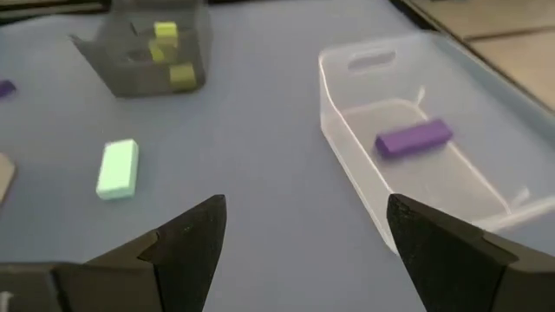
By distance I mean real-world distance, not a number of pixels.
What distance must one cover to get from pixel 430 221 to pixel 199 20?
33.4 cm

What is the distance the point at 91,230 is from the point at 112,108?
0.164m

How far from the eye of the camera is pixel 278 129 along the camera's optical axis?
317 millimetres

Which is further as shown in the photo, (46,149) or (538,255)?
(46,149)

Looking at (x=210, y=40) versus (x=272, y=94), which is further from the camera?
(x=210, y=40)

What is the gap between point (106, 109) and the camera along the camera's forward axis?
342 mm

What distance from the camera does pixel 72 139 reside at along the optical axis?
31.2 cm

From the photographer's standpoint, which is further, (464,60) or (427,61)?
(464,60)

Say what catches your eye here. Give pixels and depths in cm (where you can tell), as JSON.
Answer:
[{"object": "purple bar", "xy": [415, 137], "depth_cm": 27.7}, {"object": "light teal bar", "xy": [117, 169], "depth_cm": 26.3}, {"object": "dark mesh tray", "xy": [131, 73]}]

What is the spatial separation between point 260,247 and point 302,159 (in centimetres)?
10.0

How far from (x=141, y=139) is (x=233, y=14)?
0.305 m

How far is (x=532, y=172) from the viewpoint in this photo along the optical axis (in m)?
0.270

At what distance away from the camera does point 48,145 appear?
0.307m

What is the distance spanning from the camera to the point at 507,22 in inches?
88.05

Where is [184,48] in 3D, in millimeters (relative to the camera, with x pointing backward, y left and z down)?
(-310, 105, -120)

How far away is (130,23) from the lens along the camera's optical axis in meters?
0.427

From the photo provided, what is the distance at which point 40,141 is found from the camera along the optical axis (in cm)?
31.1

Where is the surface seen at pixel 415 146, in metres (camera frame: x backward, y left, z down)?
(-0.274, -0.134, -0.010)
